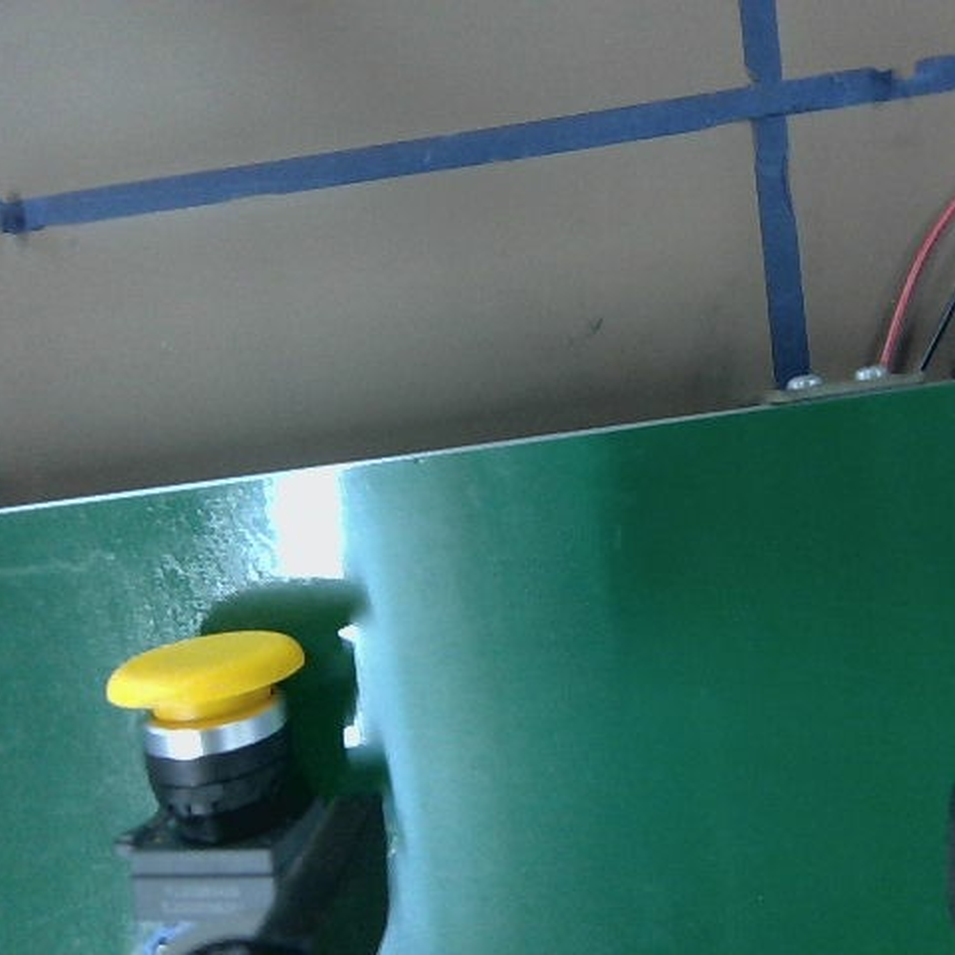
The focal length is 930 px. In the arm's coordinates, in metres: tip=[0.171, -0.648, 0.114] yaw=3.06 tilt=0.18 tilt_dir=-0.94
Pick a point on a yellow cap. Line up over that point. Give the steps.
Yellow cap: at (215, 677)
Going straight down, the gripper lands at: (672, 738)
Error right in the image ≈ -0.100 m
Error up in the image ≈ 0.017 m
Image right, in the arm's axes = (cos(yaw), sin(yaw)) = (cos(3.06), sin(3.06)) = (-0.997, 0.082)
Image up, in the arm's axes = (-sin(yaw), cos(yaw)) = (-0.082, -0.997)
Move = error right * image right + error up * image up = -0.100 * (-0.997, 0.082) + 0.017 * (-0.082, -0.997) = (0.098, -0.025) m
Target = tip + move = (0.171, -0.648) + (0.098, -0.025) = (0.269, -0.673) m
Distance to move = sqrt(0.098^2 + (-0.025)^2) = 0.101 m
Lined up before the move (within 0.02 m)? 0.101 >= 0.02, so no
